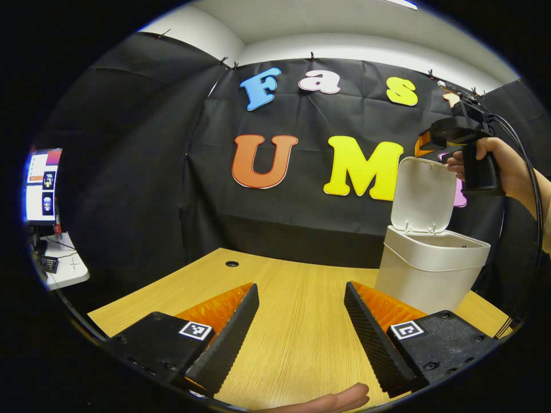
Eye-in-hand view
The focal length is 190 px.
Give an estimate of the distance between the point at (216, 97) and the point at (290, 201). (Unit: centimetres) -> roughly 72.7 centimetres
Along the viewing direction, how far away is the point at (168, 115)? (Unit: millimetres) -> roughly 622 millimetres
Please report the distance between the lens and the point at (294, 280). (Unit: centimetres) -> roughly 55.5 centimetres
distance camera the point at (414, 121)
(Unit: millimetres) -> roughly 575 millimetres
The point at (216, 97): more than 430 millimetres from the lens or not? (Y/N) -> Y
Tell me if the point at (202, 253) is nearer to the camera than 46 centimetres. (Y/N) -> N
